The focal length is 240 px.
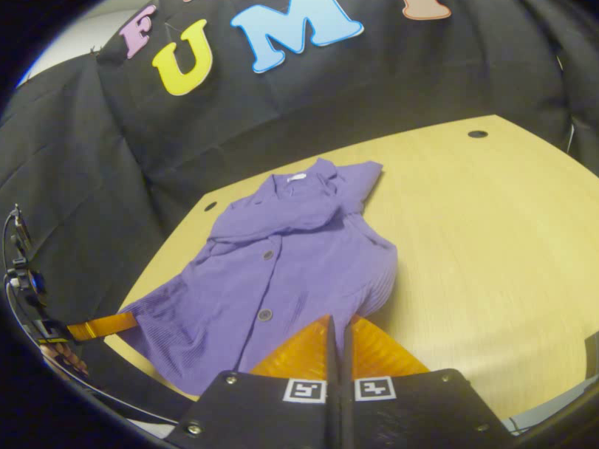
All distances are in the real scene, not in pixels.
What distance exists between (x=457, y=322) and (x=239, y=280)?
0.963ft

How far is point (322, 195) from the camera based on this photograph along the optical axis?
0.418 m

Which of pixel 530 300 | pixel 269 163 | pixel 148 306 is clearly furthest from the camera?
pixel 269 163

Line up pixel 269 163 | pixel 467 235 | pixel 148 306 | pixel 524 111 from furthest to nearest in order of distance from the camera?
1. pixel 269 163
2. pixel 524 111
3. pixel 148 306
4. pixel 467 235

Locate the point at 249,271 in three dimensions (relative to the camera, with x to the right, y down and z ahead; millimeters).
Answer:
(-78, 81, 353)

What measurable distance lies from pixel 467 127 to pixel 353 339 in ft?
2.131

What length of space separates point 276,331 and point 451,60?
772mm

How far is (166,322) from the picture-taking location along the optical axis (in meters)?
0.296

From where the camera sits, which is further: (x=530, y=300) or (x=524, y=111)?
(x=524, y=111)

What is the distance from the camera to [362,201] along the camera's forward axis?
0.376 meters

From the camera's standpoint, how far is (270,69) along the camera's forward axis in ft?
1.762

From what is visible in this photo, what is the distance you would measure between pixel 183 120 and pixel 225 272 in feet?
2.292

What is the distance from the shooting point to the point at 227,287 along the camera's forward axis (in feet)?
1.123

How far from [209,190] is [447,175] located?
34.11 inches

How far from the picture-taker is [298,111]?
0.614 m

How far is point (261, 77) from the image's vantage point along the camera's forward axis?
0.561 meters

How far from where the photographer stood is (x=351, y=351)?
0.099 m

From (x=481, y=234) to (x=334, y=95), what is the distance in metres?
0.545

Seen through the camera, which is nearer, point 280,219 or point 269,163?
point 280,219

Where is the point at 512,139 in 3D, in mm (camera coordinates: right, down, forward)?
(461, -213, 333)

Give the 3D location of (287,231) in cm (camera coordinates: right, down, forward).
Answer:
(-1.9, 1.3, 38.3)

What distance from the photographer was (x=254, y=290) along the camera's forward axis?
0.313m

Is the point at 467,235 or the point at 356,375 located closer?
the point at 356,375
